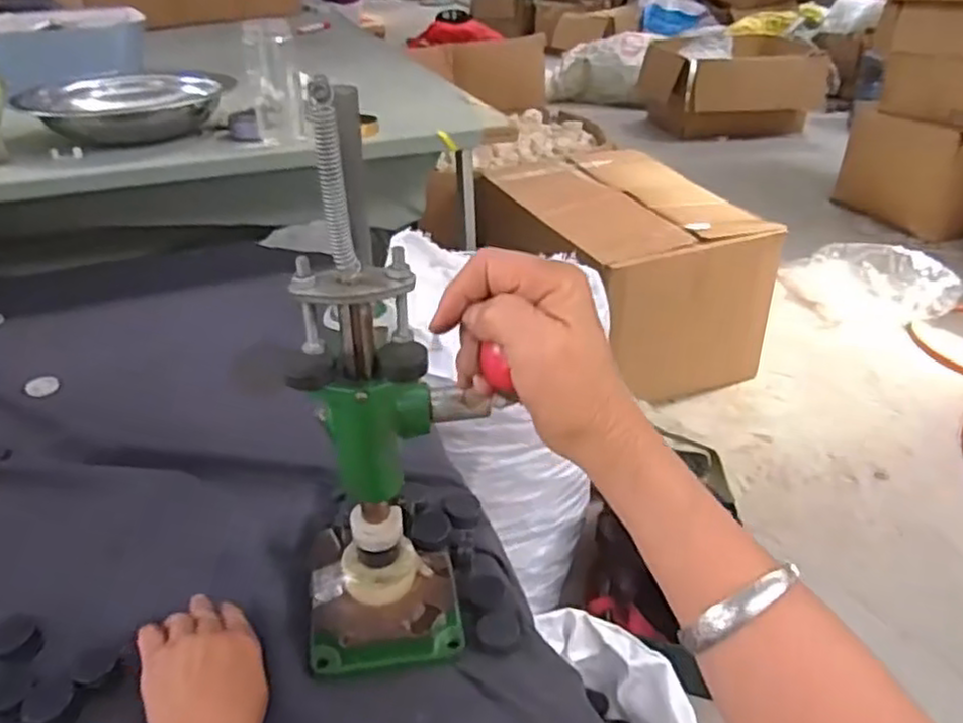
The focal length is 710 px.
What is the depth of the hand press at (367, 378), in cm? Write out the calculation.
Endpoints: (318, 75), (364, 673)
True size ≈ 38.6 cm
Size in the image = √((364 − 318)² + (673 − 75)²) = 600 px
Depth = focal length × true size / size in the image = 710 × 38.6 / 600 = 45.7 cm
